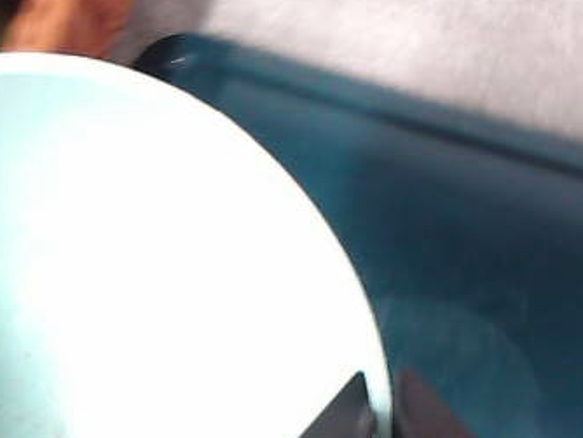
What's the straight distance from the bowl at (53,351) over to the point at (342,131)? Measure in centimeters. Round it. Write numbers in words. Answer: fifteen centimetres
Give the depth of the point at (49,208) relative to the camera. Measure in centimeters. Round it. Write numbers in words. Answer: seventeen centimetres
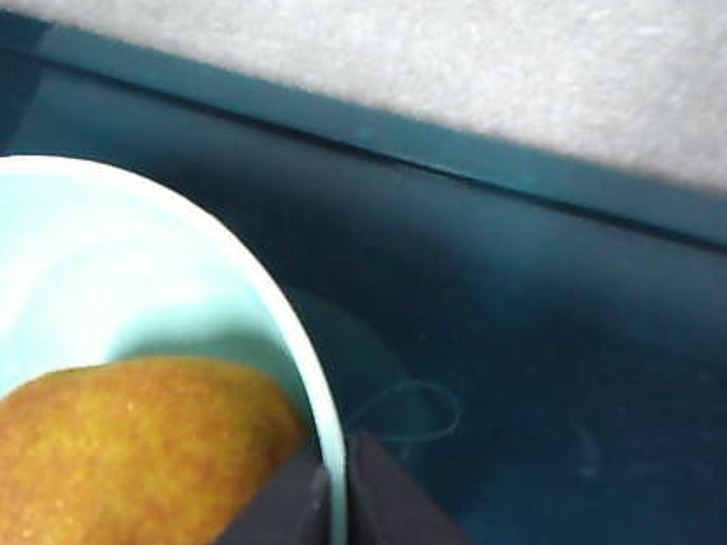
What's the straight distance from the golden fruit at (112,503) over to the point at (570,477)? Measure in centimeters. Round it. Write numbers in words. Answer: nine centimetres
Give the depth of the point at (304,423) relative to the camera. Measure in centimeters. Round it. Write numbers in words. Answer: fourteen centimetres
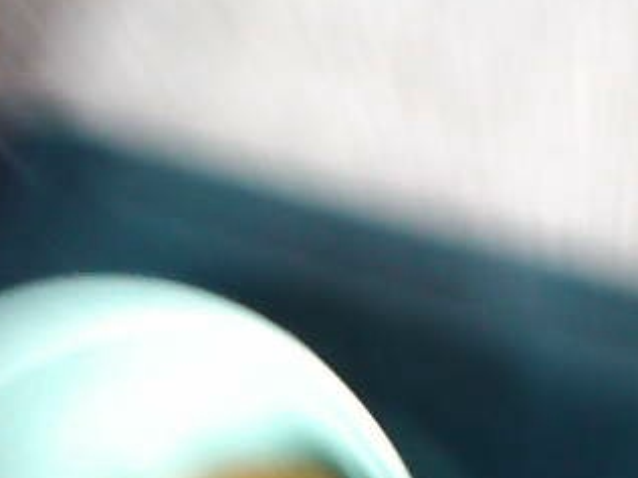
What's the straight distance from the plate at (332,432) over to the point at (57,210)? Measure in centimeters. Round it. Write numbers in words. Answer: eleven centimetres
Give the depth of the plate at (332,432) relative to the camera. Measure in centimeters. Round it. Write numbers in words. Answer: twenty centimetres
